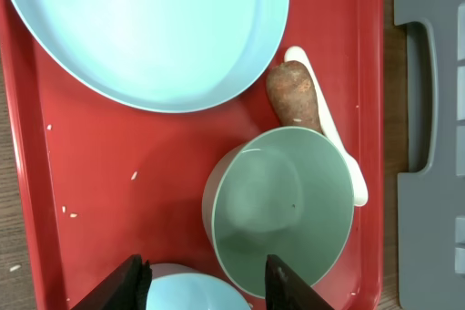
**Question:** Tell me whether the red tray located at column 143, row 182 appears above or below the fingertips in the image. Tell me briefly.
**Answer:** The red tray located at column 143, row 182 appears above the fingertips in the image.

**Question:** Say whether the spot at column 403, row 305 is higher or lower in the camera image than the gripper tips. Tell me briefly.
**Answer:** In the camera image, the spot at column 403, row 305 appears lower than the gripper tips.

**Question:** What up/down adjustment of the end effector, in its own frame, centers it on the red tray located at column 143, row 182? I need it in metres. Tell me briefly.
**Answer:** It's 0.030 m down in the gripper's frame.

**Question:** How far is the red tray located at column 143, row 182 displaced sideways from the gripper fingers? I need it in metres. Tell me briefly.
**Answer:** Estimate: 0.044 m to the left.

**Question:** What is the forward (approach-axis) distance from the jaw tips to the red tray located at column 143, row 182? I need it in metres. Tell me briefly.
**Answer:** 0.109 m more.

